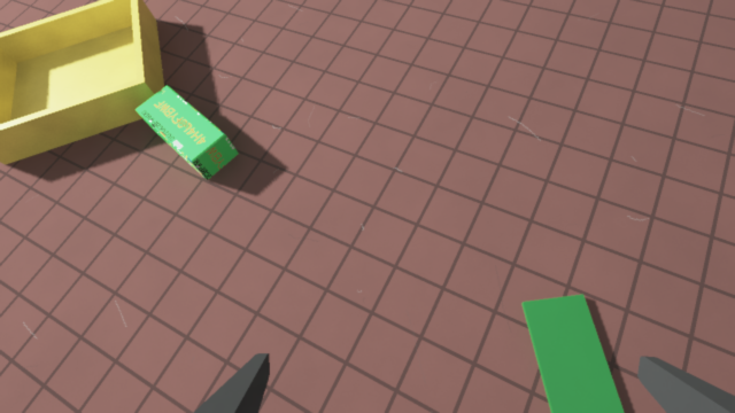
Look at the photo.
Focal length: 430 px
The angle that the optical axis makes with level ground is 61°.
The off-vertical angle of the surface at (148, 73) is 1°.
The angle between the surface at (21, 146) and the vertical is 0°.
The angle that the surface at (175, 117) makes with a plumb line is 90°.
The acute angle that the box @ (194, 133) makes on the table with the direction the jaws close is 43°.
